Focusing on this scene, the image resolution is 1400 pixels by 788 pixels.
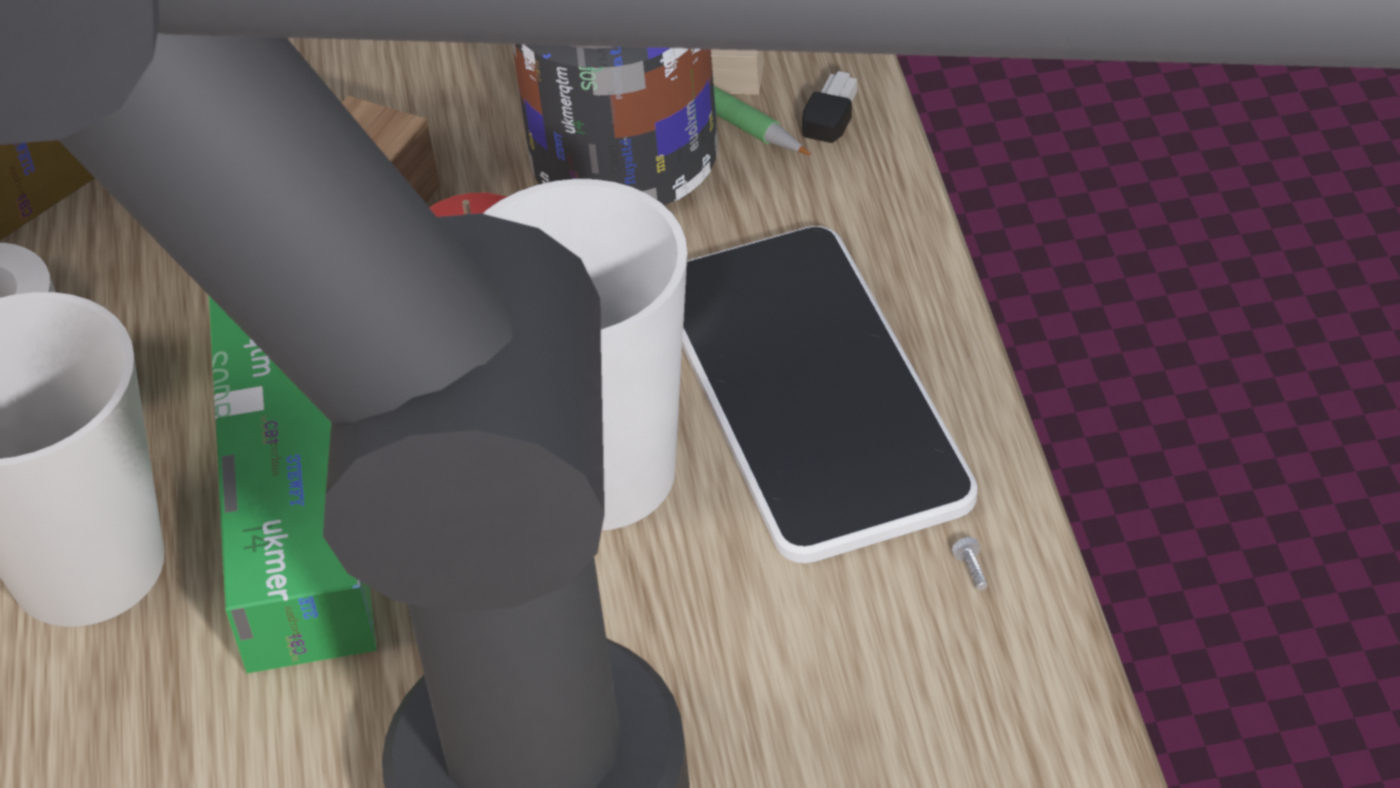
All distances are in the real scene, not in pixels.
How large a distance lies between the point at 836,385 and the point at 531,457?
0.308 m

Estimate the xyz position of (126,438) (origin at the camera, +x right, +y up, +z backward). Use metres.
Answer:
(-0.192, -0.015, -0.824)

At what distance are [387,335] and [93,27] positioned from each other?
0.122m

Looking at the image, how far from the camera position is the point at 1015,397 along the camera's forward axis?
92.0 cm

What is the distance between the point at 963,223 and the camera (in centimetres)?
218.1

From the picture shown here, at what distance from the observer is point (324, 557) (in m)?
0.840

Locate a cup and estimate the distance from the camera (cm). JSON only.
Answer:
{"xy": [79, 484], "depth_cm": 81.4}

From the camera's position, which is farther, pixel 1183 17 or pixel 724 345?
pixel 724 345

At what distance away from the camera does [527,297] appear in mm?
657

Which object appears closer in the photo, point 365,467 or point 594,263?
point 365,467

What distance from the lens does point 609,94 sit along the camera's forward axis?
3.109 ft

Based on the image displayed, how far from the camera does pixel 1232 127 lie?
2245 mm

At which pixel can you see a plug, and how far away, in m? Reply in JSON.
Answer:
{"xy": [829, 109], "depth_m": 1.020}

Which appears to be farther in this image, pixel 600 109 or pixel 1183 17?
pixel 600 109

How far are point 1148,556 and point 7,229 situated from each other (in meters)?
1.117

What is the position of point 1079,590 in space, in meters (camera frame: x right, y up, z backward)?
(0.132, -0.068, -0.857)

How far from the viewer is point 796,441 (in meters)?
0.901

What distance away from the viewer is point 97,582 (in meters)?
0.857

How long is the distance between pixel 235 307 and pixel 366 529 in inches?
2.89
